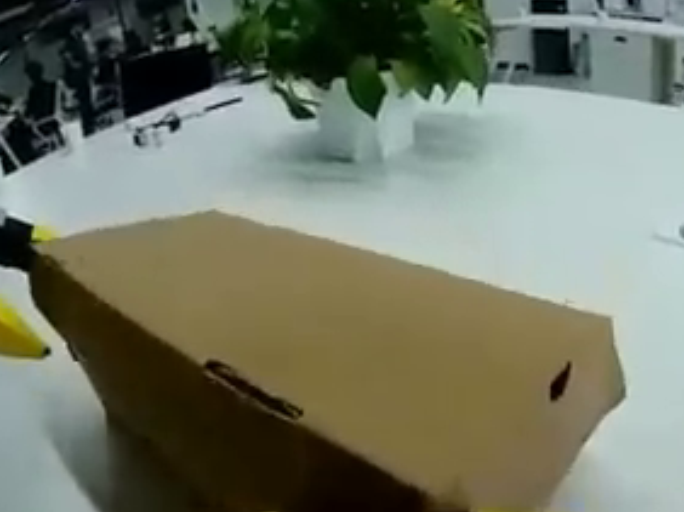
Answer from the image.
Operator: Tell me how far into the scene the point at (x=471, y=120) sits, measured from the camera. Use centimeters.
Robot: 85.1 cm
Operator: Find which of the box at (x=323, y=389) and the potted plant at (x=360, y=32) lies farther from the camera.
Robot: The potted plant
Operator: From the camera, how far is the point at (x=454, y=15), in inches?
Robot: 22.9 in
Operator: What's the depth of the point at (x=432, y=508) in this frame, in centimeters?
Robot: 9.9 cm
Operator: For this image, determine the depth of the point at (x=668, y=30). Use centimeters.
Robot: 245.4 cm
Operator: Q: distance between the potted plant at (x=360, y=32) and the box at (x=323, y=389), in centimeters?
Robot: 55.6 cm
